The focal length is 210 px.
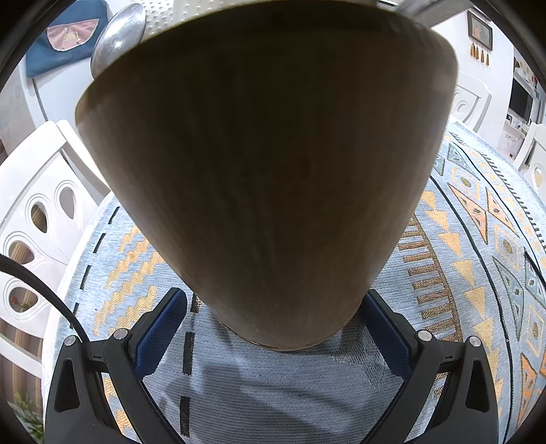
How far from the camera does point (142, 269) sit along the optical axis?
0.469 ft

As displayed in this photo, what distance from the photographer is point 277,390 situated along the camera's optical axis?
85mm

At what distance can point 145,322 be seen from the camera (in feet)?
0.249

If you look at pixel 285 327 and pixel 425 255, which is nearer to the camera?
pixel 285 327

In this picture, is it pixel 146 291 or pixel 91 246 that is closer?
pixel 146 291

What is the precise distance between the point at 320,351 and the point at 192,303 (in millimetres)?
83

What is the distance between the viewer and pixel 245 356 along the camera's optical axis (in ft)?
0.324

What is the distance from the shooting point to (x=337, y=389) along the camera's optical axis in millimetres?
81

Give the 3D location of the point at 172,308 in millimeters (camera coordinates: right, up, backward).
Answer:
(-50, -40, -94)

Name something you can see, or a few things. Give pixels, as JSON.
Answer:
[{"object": "wide brown wooden utensil holder", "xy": [266, 178]}, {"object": "patterned tablecloth", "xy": [454, 260]}, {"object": "metal spoon bowl", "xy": [118, 38]}]

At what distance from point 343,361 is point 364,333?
0.020m

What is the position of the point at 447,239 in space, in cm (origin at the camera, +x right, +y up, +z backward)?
(14.7, -0.8, -12.7)

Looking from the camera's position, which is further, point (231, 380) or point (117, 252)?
point (117, 252)

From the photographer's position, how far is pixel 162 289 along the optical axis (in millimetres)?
130

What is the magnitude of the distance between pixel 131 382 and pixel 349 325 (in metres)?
0.109

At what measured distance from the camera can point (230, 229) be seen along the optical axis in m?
0.043

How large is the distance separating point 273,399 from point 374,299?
74mm

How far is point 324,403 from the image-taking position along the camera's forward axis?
0.253 feet
